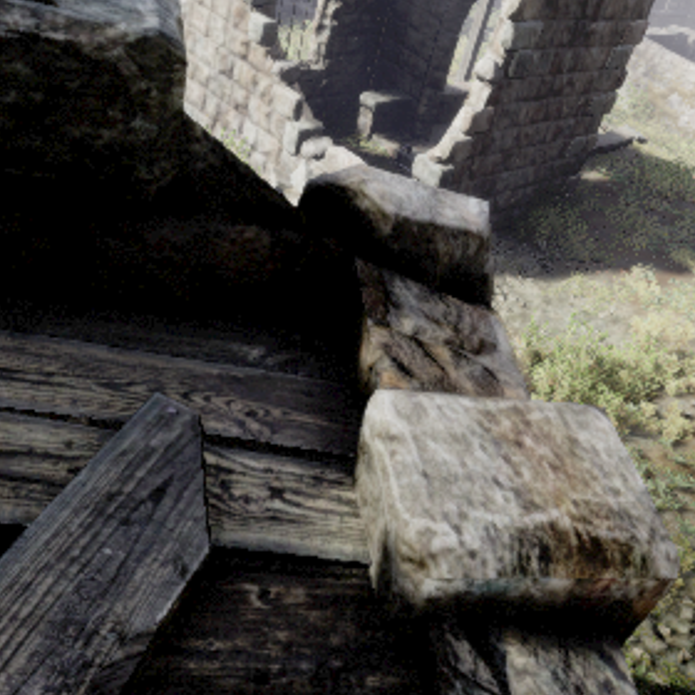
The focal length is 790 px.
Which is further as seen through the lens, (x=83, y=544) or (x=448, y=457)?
(x=448, y=457)

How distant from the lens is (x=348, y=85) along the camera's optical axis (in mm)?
19276

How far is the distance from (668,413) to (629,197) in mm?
7917

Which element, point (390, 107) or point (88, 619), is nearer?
point (88, 619)

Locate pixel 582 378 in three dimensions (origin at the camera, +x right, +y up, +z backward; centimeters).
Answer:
(320, -46, -1063)

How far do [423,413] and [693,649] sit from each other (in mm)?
5978

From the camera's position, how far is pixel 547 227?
15700mm

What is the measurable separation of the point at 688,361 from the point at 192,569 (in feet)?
36.0

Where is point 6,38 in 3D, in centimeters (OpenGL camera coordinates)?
(-80, 71, -212)

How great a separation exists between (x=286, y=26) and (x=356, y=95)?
9.03 m

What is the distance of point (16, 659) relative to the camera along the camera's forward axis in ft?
5.01

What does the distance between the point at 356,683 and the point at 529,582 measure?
470mm

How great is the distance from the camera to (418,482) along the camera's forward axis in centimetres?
188

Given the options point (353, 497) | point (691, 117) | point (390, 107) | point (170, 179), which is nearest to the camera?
point (353, 497)

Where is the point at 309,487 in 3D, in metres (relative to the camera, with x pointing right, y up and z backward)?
(-0.10, -0.40, -2.17)

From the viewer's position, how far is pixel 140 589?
1.70 m

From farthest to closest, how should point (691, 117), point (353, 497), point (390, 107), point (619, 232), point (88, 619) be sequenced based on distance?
point (691, 117), point (390, 107), point (619, 232), point (353, 497), point (88, 619)

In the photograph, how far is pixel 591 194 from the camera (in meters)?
18.0

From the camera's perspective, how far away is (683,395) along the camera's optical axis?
36.2 ft

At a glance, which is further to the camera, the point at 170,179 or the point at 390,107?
the point at 390,107

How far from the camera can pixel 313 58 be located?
1831 centimetres

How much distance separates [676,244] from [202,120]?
921 cm

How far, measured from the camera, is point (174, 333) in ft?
8.64
